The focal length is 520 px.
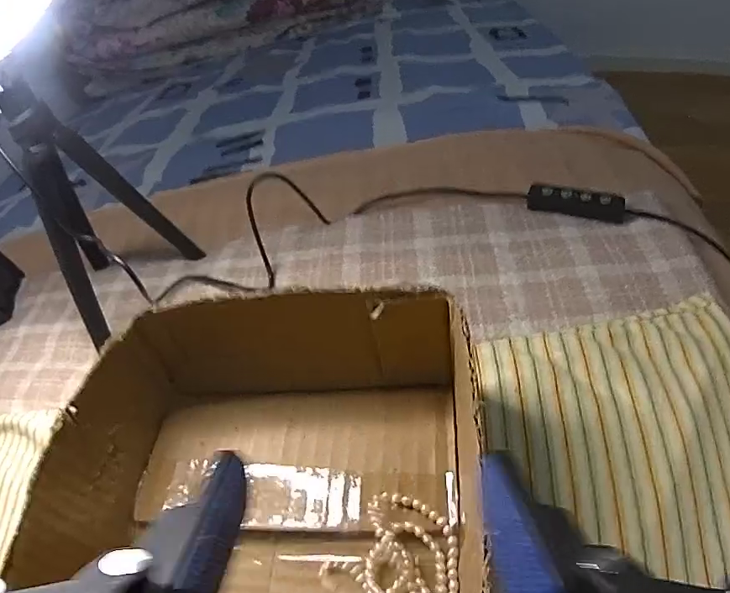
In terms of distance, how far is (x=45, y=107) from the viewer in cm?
28.3

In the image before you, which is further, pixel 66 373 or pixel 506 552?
pixel 66 373

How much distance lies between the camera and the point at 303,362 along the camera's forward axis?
24.8cm

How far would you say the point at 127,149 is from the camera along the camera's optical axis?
2.178ft

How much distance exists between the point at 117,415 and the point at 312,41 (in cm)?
86.2

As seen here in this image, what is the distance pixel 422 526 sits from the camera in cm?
19.3

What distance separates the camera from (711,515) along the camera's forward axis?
0.166 m

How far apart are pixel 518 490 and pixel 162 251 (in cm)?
38.1

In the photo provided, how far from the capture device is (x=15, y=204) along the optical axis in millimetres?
665

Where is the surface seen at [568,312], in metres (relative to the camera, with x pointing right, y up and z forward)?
(0.113, -0.008, 0.272)

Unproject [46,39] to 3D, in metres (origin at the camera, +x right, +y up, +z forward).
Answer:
(-0.696, 0.580, 0.880)

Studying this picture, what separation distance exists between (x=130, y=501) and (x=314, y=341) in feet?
0.404

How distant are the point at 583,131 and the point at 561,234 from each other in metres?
0.174

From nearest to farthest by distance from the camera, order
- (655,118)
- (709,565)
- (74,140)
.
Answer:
(709,565) → (74,140) → (655,118)

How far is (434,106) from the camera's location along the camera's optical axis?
554 mm

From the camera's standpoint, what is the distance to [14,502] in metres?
0.242

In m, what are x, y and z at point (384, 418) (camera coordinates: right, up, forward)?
(0.009, -0.058, 0.239)

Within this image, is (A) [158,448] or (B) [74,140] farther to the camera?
(B) [74,140]

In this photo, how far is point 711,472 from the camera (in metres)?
0.179

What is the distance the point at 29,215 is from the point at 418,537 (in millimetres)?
676

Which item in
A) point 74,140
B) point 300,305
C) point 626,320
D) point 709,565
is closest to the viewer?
point 709,565

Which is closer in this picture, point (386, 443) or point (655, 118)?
point (386, 443)

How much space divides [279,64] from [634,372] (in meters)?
0.786
